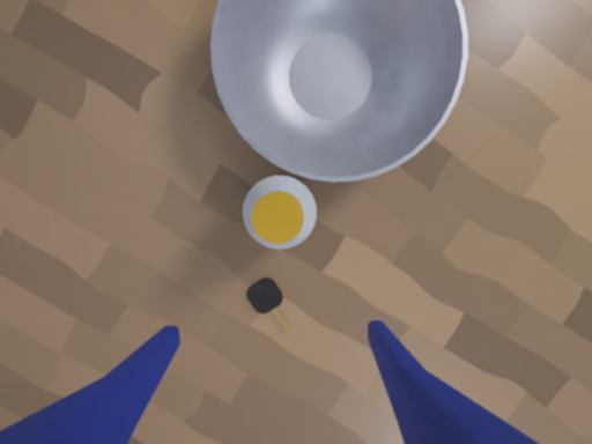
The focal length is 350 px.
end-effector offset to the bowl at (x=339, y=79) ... Right by 4.4 centimeters / up by 13.3 centimeters / forward by 16.7 centimeters
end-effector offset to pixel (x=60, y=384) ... Left by 20.3 centimeters / down by 12.9 centimeters / forward by 16.1 centimeters
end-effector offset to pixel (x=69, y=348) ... Left by 19.2 centimeters / down by 9.6 centimeters / forward by 16.2 centimeters
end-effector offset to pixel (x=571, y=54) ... Right by 23.3 centimeters / up by 15.4 centimeters / forward by 17.3 centimeters
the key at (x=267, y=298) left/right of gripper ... Left
